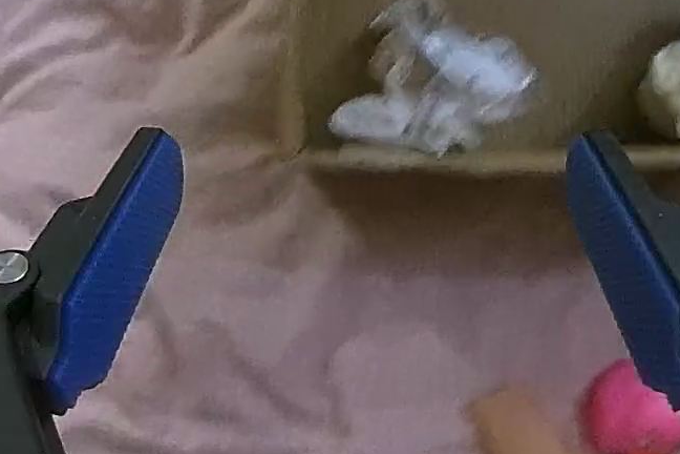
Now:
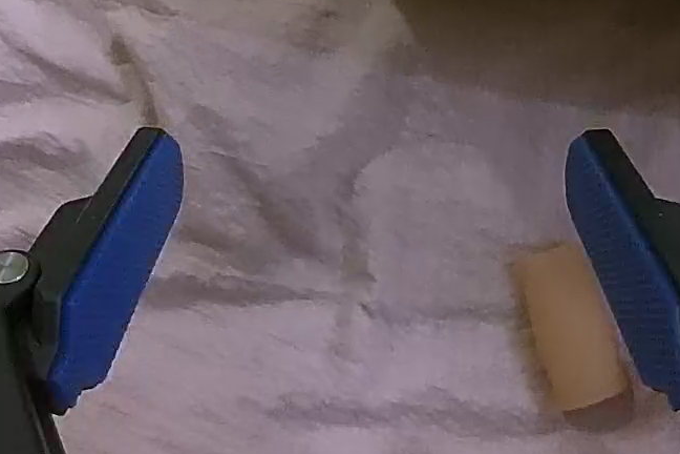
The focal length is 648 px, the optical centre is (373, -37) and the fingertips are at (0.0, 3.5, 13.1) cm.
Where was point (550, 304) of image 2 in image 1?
[509, 432]
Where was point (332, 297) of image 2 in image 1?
[325, 451]
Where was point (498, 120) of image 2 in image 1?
[440, 298]
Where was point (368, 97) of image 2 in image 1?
[332, 297]
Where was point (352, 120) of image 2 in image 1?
[321, 316]
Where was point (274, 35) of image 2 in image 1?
[251, 257]
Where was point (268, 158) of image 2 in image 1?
[260, 351]
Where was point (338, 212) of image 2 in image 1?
[321, 386]
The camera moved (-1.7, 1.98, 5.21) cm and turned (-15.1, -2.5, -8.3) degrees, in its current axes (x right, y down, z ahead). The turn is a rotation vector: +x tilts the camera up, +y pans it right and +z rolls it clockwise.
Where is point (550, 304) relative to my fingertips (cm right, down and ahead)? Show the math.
Same point in image 1: (509, 432)
Lens distortion: too large to triangulate
Depth by eye: about 16.5 cm
Right of the camera: about 5.1 cm
Down from the camera: about 9.9 cm
Offset = (right, down, depth) - fingertips = (5.1, 9.9, 16.5) - (0.0, 3.5, 13.1) = (5.1, 6.4, 3.4) cm
Between the fingers? no
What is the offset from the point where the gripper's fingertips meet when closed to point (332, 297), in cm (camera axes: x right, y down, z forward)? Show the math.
Same point in image 1: (325, 451)
Lens distortion: too large to triangulate
Depth by eye: about 16.7 cm
Right of the camera: about -1.2 cm
Down from the camera: about 9.5 cm
Offset = (right, down, depth) - fingertips = (-1.2, 9.5, 16.7) - (0.0, 3.5, 13.1) = (-1.2, 6.0, 3.6) cm
Between the fingers? no
